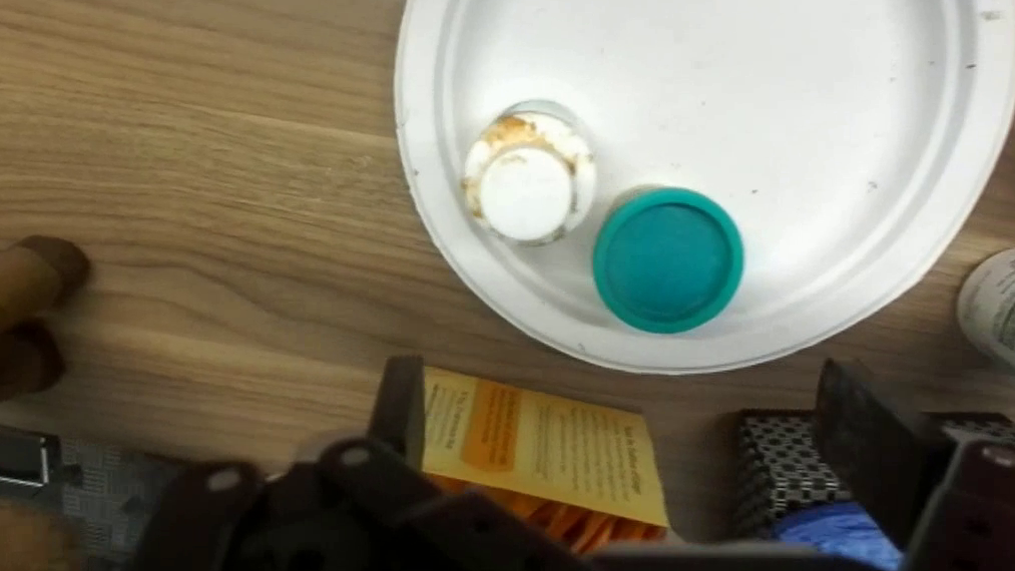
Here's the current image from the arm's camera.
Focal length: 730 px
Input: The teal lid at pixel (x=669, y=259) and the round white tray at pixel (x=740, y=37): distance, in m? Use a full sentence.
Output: The actual distance between the teal lid at pixel (x=669, y=259) and the round white tray at pixel (x=740, y=37) is close to 0.092 m.
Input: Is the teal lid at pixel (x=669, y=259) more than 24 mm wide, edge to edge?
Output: Yes.
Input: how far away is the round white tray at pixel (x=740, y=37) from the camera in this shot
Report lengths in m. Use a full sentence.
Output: Along the camera's viewing axis, the round white tray at pixel (x=740, y=37) is 0.277 m out.
